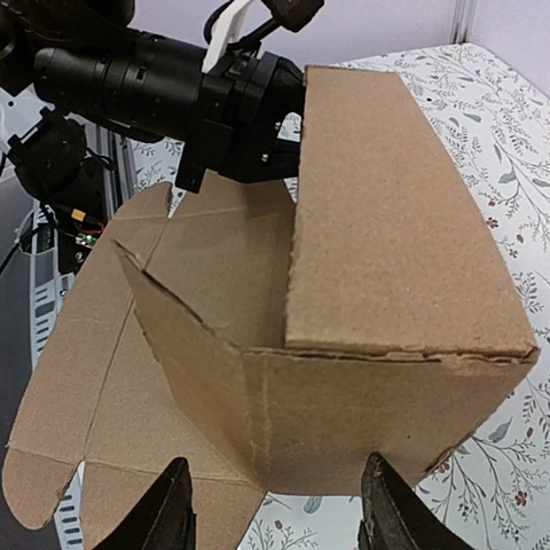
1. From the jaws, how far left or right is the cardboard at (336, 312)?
right: 0.4 inches
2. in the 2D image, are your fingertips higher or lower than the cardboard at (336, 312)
lower
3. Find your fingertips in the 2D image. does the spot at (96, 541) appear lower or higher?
lower
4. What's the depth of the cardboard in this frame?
2.6 inches
